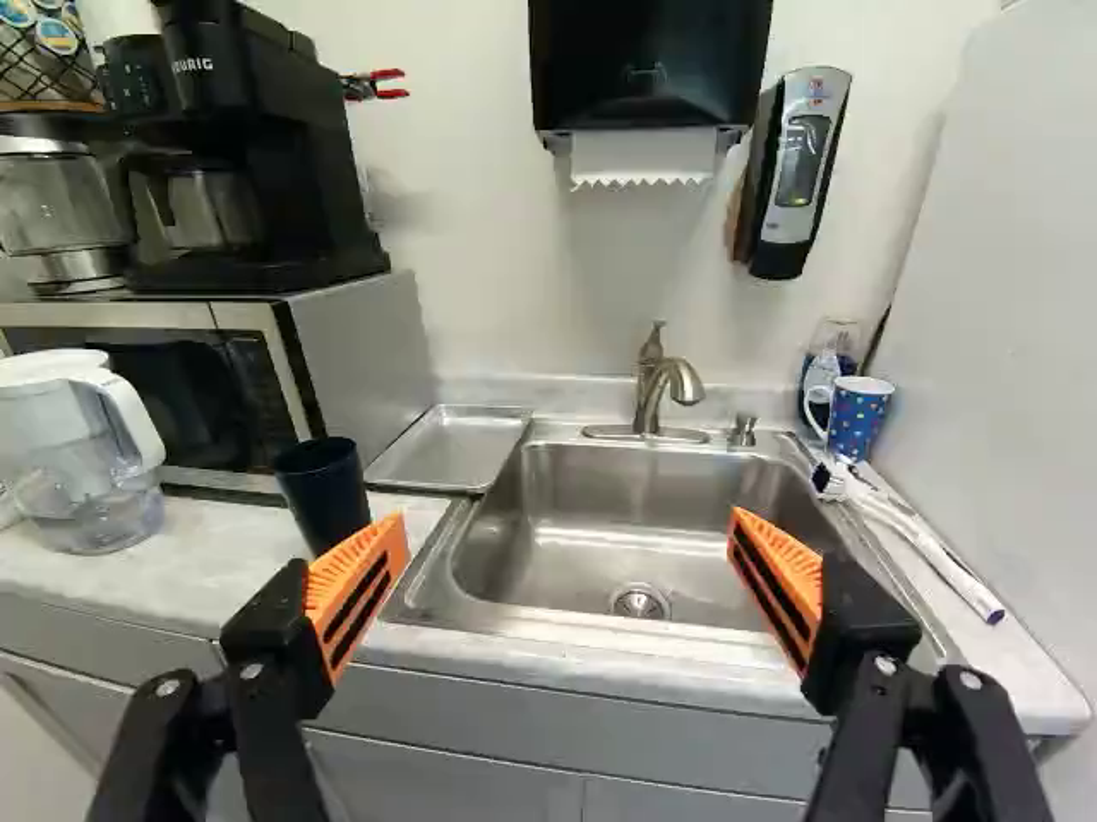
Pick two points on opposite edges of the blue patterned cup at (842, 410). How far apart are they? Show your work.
Physical size ≈ 12.5 cm
Edges: (828, 448), (856, 376)
Apparent size = sqrt((856 - 828)^2 + (448 - 376)^2) = 77 px
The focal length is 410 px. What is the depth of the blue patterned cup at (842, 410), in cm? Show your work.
Depth = focal length * physical size / apparent size = 410 * 12.5 / 77 = 66.6 cm
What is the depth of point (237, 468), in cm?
58.3
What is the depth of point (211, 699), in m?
0.101
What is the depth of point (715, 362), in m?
0.810
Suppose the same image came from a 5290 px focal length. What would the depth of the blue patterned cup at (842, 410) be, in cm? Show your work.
Depth = focal length * physical size / apparent size = 5290 * 12.5 / 77 = 858.8 cm
